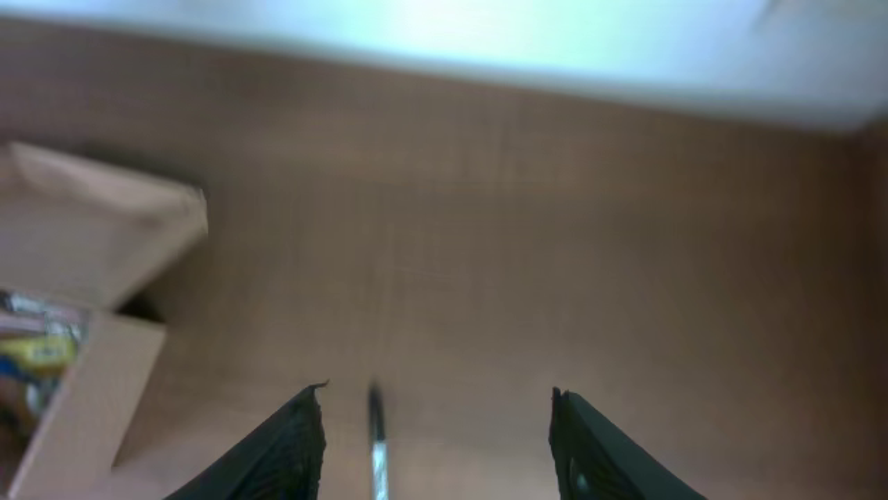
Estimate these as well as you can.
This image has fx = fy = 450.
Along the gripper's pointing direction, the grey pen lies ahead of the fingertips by 256 mm.
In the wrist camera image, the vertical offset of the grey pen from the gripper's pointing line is 267 mm down.
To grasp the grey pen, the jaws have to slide left.
